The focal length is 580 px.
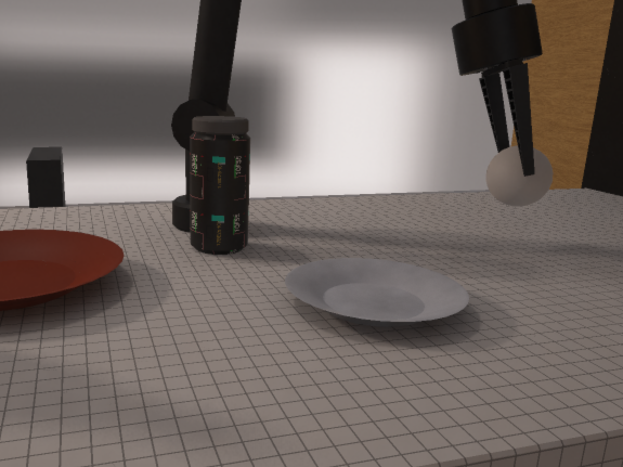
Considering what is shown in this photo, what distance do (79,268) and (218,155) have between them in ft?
0.577

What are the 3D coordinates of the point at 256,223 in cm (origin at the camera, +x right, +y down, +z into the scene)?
(-7.3, -1.3, 75.9)

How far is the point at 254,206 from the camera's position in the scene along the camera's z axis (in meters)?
0.858

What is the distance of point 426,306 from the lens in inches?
19.78

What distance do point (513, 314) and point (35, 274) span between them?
42.3 cm

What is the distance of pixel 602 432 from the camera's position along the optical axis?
346 mm

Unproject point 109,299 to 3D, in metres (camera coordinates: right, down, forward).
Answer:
(-0.171, 0.056, 0.482)

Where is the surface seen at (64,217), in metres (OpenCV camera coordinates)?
(-0.325, -0.021, 0.739)

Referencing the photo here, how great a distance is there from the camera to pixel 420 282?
541mm

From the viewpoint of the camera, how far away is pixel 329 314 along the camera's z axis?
0.483m

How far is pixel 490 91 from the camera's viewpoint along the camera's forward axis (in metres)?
0.686

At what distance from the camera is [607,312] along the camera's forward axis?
0.528 metres

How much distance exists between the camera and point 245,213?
0.624 m

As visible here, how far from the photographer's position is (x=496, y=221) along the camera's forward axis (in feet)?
2.761
